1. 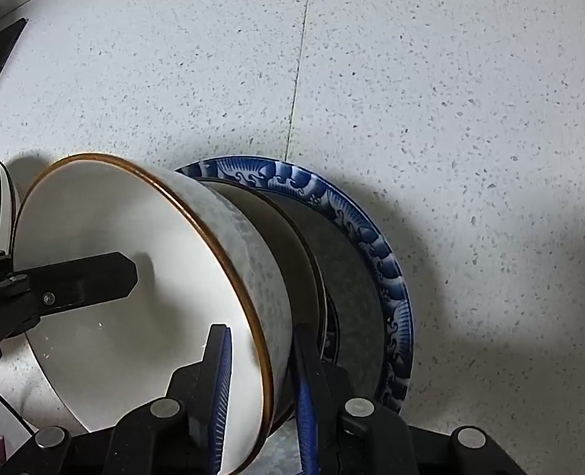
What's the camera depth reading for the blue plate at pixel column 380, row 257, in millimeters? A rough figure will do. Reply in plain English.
I'd say 142mm.
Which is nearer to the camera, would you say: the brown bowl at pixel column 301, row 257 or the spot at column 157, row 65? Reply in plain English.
Should be the brown bowl at pixel column 301, row 257.
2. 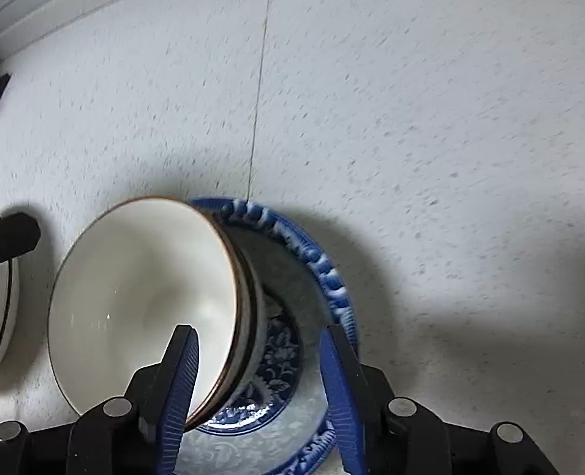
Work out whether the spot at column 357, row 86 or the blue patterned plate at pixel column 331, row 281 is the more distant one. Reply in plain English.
The spot at column 357, row 86.
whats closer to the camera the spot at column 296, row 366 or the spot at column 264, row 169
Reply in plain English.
The closer one is the spot at column 296, row 366.
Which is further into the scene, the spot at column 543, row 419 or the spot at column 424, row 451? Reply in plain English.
Farther: the spot at column 543, row 419
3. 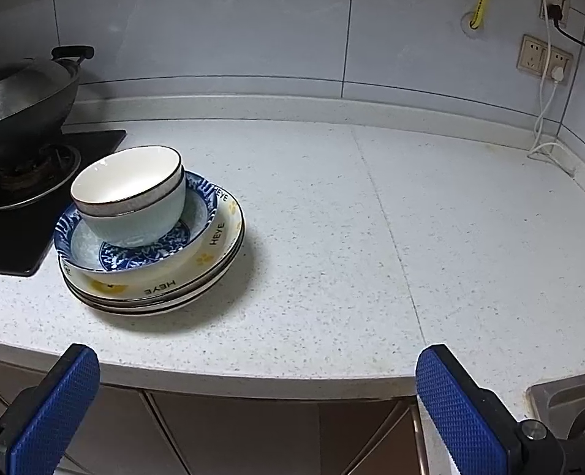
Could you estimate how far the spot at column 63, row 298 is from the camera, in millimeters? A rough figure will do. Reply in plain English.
That's 352mm.
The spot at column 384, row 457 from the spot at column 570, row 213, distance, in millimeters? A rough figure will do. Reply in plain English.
Straight line: 561mm.
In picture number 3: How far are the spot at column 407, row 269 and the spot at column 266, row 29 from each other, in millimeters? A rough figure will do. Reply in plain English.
510mm
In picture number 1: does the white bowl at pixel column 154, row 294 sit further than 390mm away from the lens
No.
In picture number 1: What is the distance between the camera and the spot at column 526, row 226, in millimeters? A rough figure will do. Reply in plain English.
172mm, roughly.
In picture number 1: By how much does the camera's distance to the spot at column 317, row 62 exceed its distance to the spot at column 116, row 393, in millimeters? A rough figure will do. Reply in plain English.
About 78mm.
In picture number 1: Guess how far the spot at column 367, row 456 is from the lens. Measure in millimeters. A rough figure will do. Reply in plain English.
It's 62mm away.
